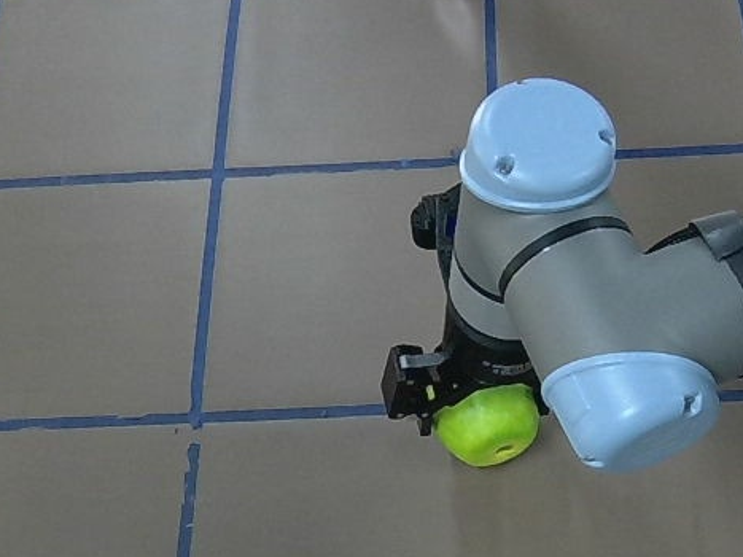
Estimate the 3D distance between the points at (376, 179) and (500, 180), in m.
0.464
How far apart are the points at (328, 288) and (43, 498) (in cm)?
28.4
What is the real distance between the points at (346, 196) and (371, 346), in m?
0.157
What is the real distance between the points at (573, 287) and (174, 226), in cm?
55.2
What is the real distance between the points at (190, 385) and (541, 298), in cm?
45.0
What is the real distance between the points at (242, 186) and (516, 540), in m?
0.410
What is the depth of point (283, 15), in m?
1.071
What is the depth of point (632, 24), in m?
1.039
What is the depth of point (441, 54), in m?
1.036
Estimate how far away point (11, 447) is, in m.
0.897
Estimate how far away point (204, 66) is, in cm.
104.5
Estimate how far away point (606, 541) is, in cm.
83.2
